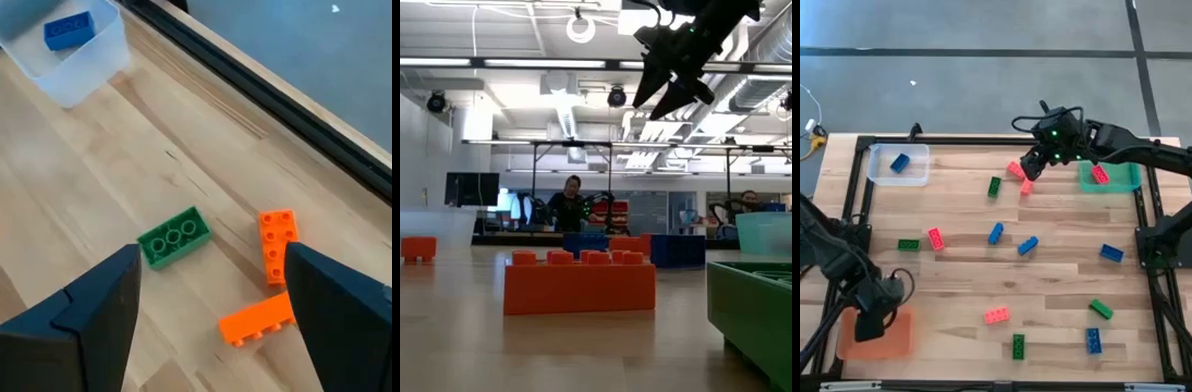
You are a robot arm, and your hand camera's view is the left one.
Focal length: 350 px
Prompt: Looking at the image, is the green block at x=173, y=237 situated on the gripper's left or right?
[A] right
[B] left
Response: [B] left

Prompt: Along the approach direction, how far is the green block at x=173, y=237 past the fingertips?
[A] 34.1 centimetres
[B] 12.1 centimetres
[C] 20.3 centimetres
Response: [C] 20.3 centimetres

